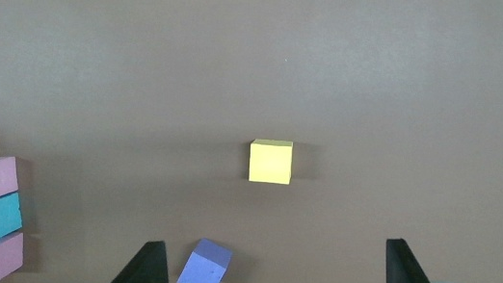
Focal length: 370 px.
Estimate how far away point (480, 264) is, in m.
0.638
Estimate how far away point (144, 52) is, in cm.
62.5
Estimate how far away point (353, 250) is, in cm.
64.1
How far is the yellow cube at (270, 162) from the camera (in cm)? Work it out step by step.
Actual span ≈ 6.4 cm
Opposite edges: (269, 182), (272, 140)
Apparent span = √((272 − 269)² + (182 − 140)²) = 42 px
Depth = focal length × actual span ÷ apparent span = 370 × 6.4 ÷ 42 = 56.4 cm
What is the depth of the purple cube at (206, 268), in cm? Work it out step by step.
Actual span ≈ 5.8 cm
Opposite edges: (189, 260), (221, 276)
Apparent span = √((221 − 189)² + (276 − 260)²) = 36 px
Depth = focal length × actual span ÷ apparent span = 370 × 5.8 ÷ 36 = 59.6 cm
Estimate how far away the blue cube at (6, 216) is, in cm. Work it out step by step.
Actual span ≈ 6.5 cm
Opposite edges: (6, 194), (6, 234)
Apparent span = 234 − 194 = 40 px
Depth = focal length × actual span ÷ apparent span = 370 × 6.5 ÷ 40 = 60.1 cm
